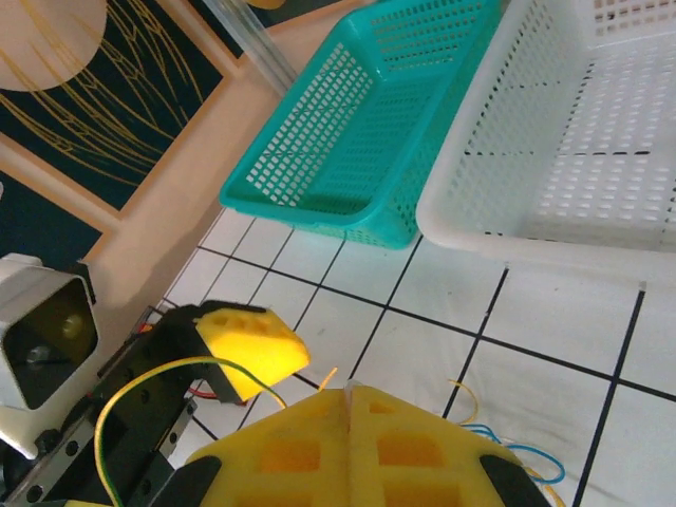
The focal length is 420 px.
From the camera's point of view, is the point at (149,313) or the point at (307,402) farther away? the point at (149,313)
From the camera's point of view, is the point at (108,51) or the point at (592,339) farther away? the point at (108,51)
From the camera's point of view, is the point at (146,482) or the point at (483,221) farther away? the point at (483,221)
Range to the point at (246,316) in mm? roughly 229 millimetres
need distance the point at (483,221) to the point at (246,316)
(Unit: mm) roughly 219 millimetres
